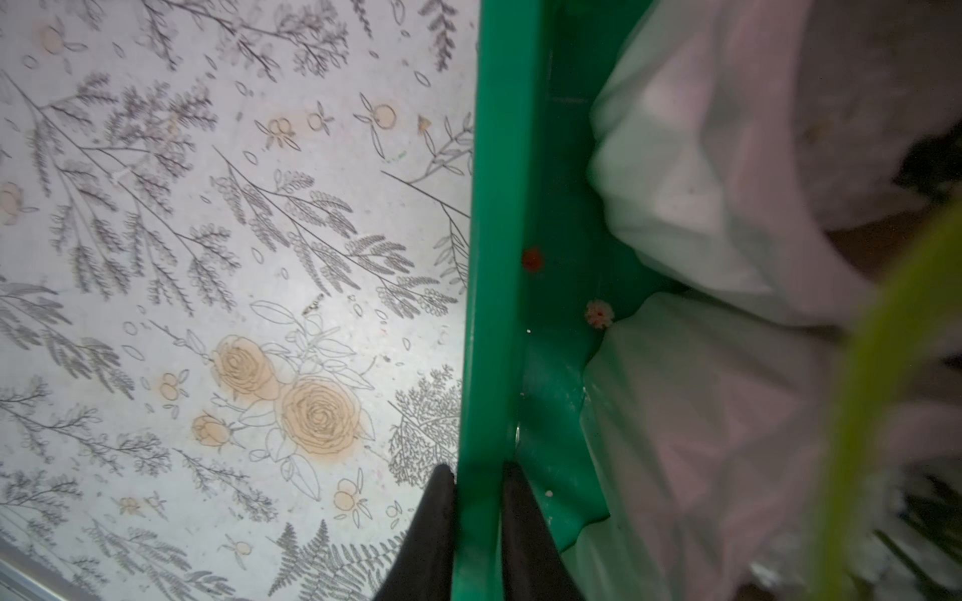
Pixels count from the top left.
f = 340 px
> Is the gripper to the left of the leaf-print table cover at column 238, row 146 in the image?
no
> In the gripper's own coordinates, how far up or down is the leaf-print table cover from its approach axis (centimetres)?
7.7 cm up
> fingertips to the leaf-print table cover, forward component along the gripper's axis only (centimetres)?
8.2 cm
